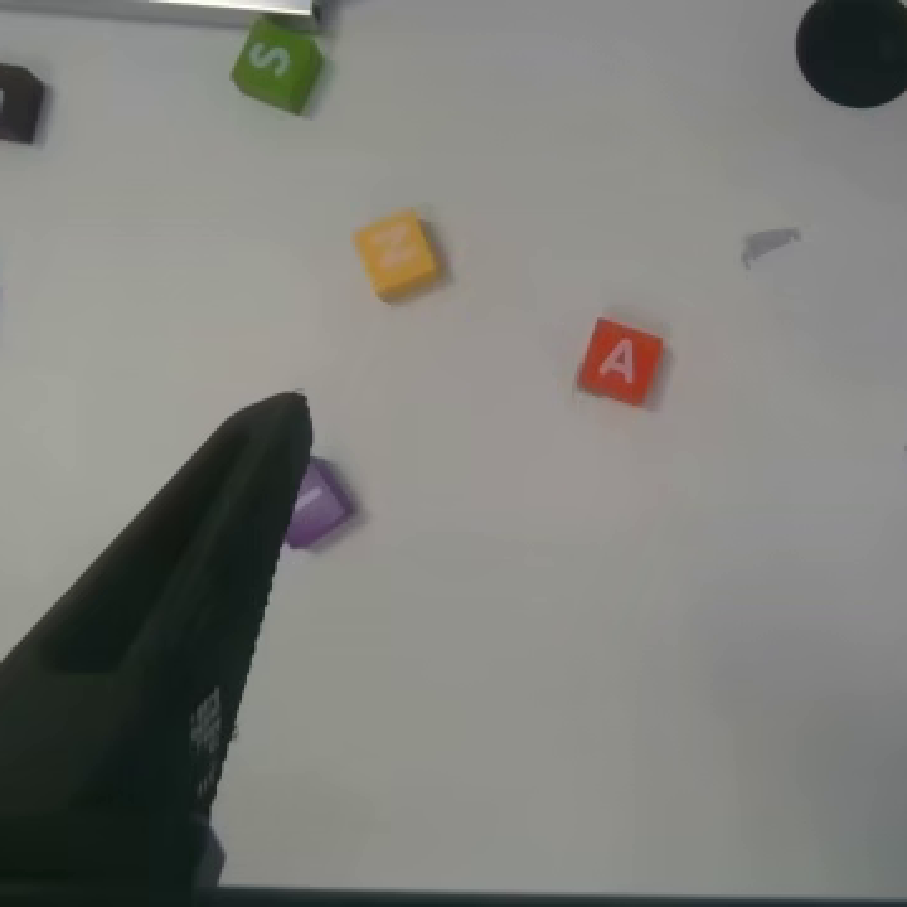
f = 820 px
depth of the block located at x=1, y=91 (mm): 359
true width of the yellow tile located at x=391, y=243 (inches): 1.1
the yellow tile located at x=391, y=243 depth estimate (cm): 35.3
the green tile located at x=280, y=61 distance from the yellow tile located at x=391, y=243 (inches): 3.8
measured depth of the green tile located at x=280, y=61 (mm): 358
